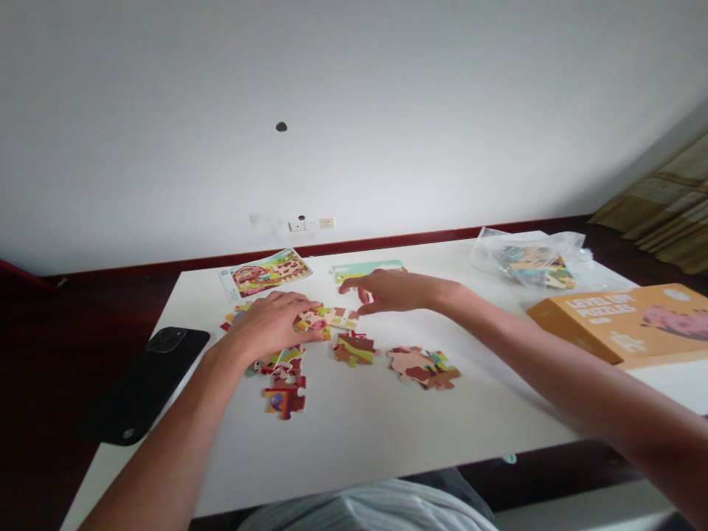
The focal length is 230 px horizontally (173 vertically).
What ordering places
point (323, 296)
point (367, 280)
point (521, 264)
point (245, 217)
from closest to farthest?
1. point (367, 280)
2. point (323, 296)
3. point (521, 264)
4. point (245, 217)

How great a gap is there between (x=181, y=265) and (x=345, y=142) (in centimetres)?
137.1

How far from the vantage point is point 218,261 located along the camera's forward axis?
131.1 cm

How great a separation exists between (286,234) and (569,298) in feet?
4.087

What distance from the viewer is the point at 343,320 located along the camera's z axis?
39.6 centimetres

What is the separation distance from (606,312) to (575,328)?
0.208 ft

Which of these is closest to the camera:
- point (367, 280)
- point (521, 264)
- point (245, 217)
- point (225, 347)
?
point (225, 347)

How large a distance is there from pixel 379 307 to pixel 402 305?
0.118 ft

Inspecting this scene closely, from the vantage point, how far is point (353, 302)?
42.7 centimetres

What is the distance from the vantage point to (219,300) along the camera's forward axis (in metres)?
0.422

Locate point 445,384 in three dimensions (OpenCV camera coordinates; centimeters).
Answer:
(12.1, 21.0, 32.2)

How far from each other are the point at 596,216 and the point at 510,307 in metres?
2.055

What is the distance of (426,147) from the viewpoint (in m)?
1.279

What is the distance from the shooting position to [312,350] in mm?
351

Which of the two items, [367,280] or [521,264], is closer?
[367,280]

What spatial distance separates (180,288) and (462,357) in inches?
21.39

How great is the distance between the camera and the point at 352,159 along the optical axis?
47.30 inches

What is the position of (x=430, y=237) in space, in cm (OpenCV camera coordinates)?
(53.2, -26.2, 168.2)

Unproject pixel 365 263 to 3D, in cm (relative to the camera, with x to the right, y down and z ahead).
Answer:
(2.4, -0.7, 52.9)

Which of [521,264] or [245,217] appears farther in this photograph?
[245,217]

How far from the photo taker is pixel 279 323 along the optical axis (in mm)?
310

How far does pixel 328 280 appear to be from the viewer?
18.58 inches
